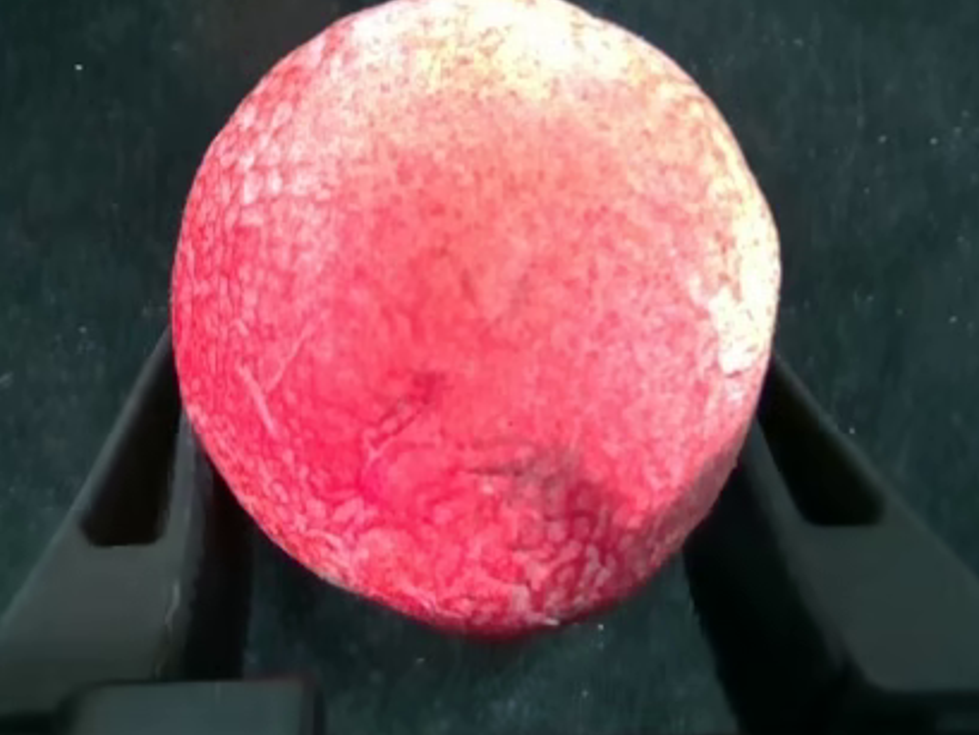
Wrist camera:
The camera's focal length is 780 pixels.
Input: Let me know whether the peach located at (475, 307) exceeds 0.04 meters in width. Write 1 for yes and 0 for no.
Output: 1
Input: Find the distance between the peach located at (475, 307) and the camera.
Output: 6.3 centimeters.
